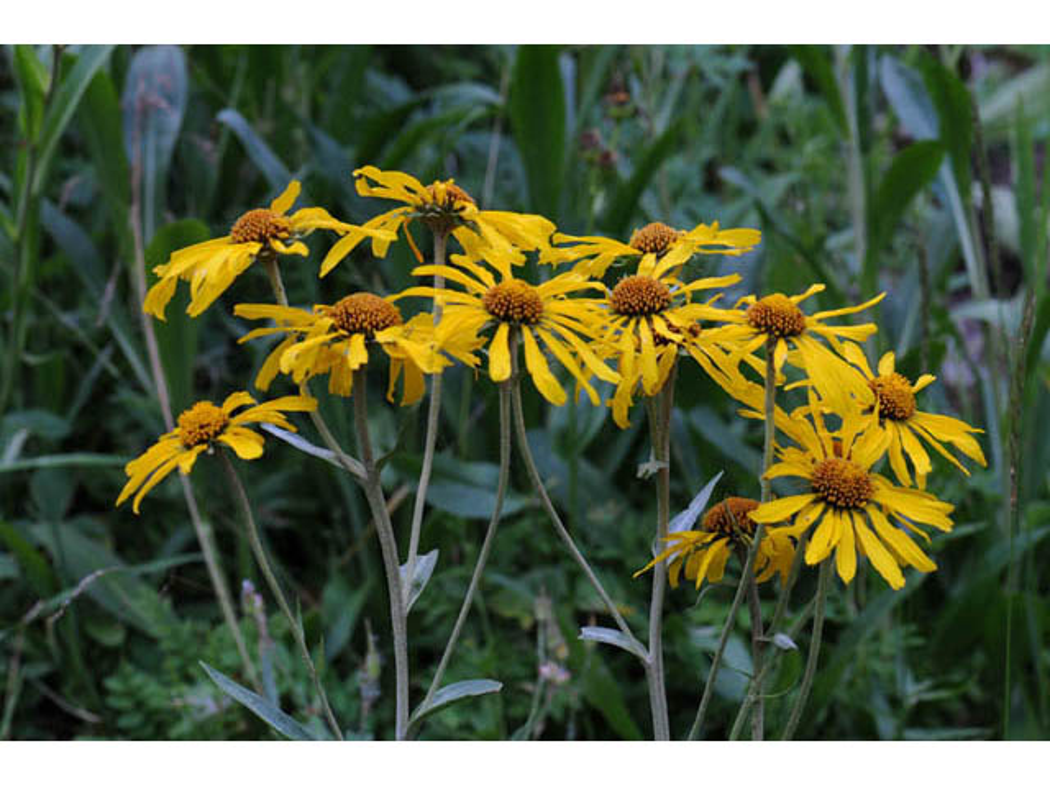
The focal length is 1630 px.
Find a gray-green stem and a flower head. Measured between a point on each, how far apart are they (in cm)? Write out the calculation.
Gray-green stem: pixel (430, 418), depth ≈ 46.9 cm
Flower head: pixel (241, 253), depth ≈ 45.5 cm
Offset across the image ≈ 7.0 cm
Depth offset = 46.9 - 45.5 = 1.4 cm
Straight-line distance = √(offset across the image² + depth offset²) = √(7.0² + 1.4²) = 7.1 cm
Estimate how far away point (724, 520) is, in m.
0.485
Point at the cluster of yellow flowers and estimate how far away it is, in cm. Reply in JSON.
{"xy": [591, 351], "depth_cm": 44.5}
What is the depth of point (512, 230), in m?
0.479
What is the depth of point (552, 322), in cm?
45.0
